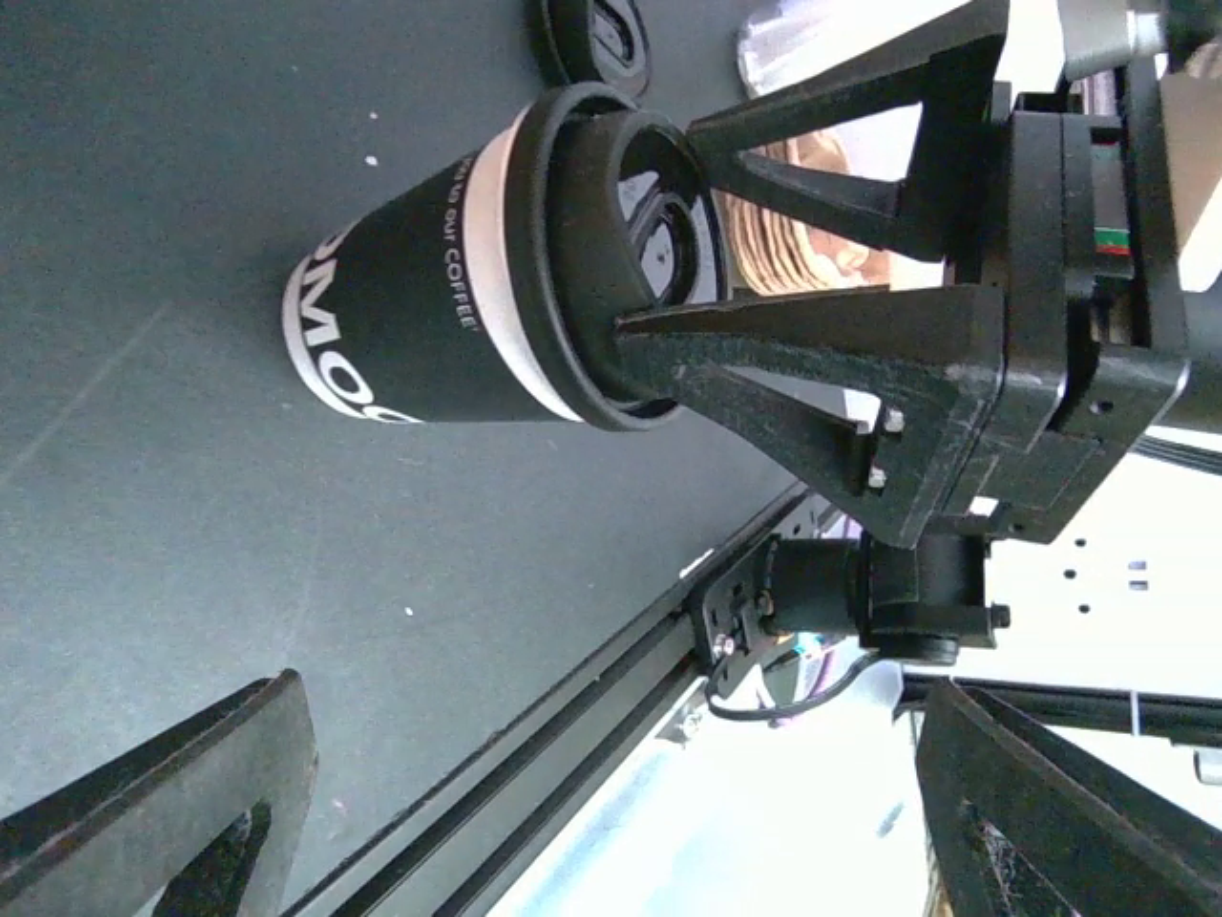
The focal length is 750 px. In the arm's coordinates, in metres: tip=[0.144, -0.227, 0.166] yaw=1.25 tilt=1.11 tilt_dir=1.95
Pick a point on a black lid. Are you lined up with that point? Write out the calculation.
Black lid: pixel (596, 42)
Spot straight below the gripper: (80, 655)
Gap right in the image ≈ 0.175 m
Gap up in the image ≈ 0.274 m
Image right, in the arm's axes = (cos(yaw), sin(yaw)) = (cos(1.25), sin(1.25)) = (0.315, 0.949)
Image up, in the arm's axes = (-sin(yaw), cos(yaw)) = (-0.949, 0.315)
Move = gap right * image right + gap up * image up = 0.175 * (0.315, 0.949) + 0.274 * (-0.949, 0.315) = (-0.205, 0.252) m
Goal = tip + move = (0.144, -0.227) + (-0.205, 0.252) = (-0.061, 0.025) m
Distance to move = sqrt((-0.205)^2 + 0.252^2) = 0.325 m
Lined up (within 0.02 m)? 0.325 >= 0.02, so no
